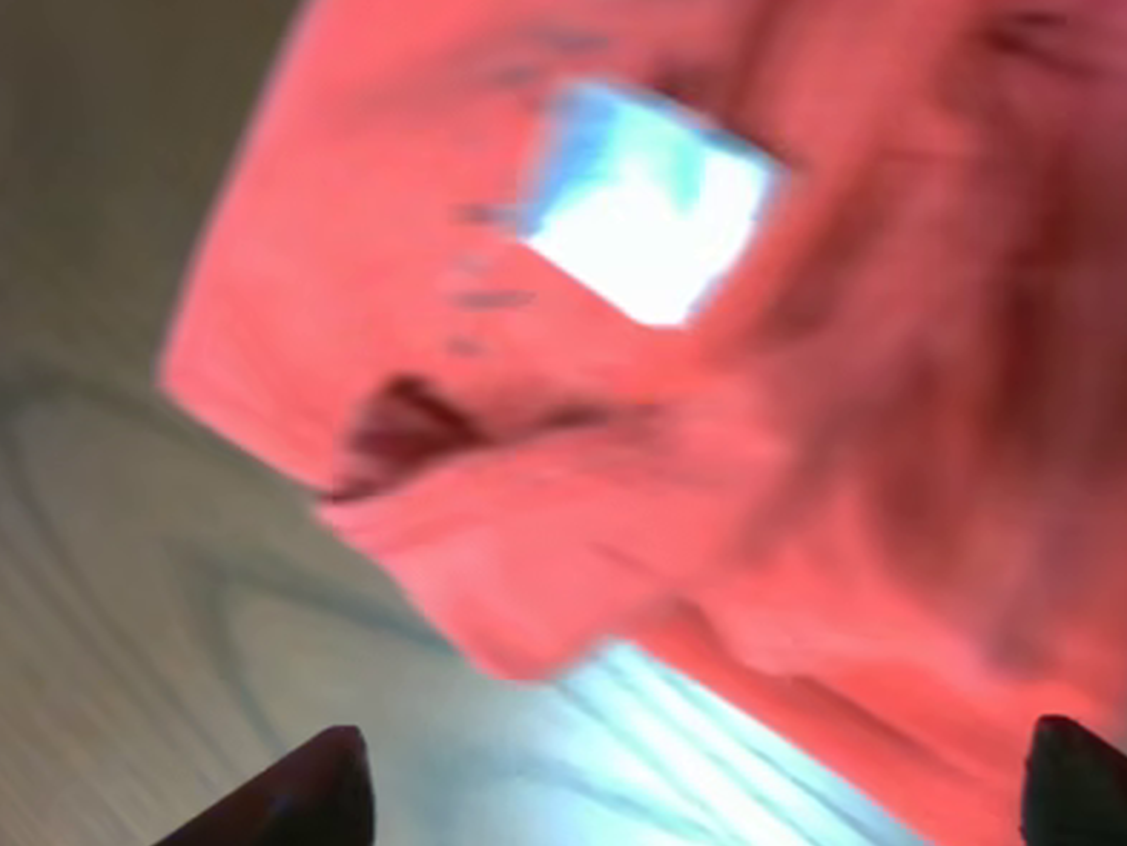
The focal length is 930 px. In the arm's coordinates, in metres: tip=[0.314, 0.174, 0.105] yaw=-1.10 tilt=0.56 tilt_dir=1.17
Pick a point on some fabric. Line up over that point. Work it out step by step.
Fabric: pixel (881, 488)
Going straight down, the gripper lands at: (871, 634)
Error right in the image ≈ 0.002 m
Error up in the image ≈ 0.029 m
Image right, in the arm's axes = (cos(yaw), sin(yaw)) = (cos(-1.10), sin(-1.10)) = (0.454, -0.891)
Image up, in the arm's axes = (-sin(yaw), cos(yaw)) = (0.891, 0.454)
Move = error right × image right + error up × image up = 0.002 × (0.454, -0.891) + 0.029 × (0.891, 0.454) = (0.027, 0.011) m
Goal = tip + move = (0.314, 0.174) + (0.027, 0.011) = (0.341, 0.185) m
Distance to move = √(0.027² + 0.011²) = 0.029 m
Already lined up (within 0.02 m)? 0.029 ≥ 0.02, so no
